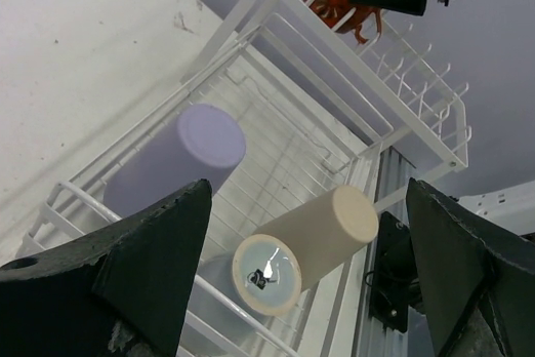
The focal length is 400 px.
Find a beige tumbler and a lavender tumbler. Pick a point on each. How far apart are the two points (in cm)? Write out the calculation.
Beige tumbler: pixel (333, 225), depth ≈ 36.3 cm
Lavender tumbler: pixel (201, 145), depth ≈ 30.2 cm
Difference in the image plane ≈ 12.5 cm
Depth difference = 36.3 - 30.2 = 6.1 cm
Total distance = √(difference in the image plane² + depth difference²) = √(12.5² + 6.1²) = 13.9 cm
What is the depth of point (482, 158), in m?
0.842
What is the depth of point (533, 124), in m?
0.776
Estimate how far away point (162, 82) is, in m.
0.546
